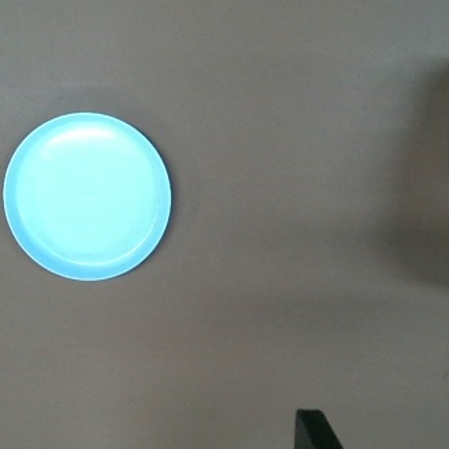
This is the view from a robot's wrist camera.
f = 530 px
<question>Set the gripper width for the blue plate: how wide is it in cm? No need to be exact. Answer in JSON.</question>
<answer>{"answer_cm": 19}</answer>
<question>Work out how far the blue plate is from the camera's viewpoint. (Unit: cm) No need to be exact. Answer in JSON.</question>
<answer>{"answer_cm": 59}</answer>
